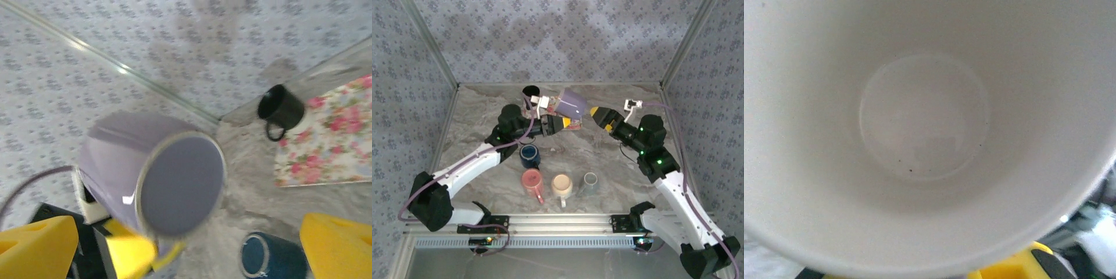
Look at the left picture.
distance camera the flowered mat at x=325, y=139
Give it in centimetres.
46.1cm
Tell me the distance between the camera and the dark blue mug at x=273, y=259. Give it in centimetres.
36.2cm
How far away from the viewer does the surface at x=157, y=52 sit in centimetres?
76.0cm
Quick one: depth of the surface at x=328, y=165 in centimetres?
43.3cm
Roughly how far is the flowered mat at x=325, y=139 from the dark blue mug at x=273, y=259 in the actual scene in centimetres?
26.1cm
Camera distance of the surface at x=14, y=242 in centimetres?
7.0cm
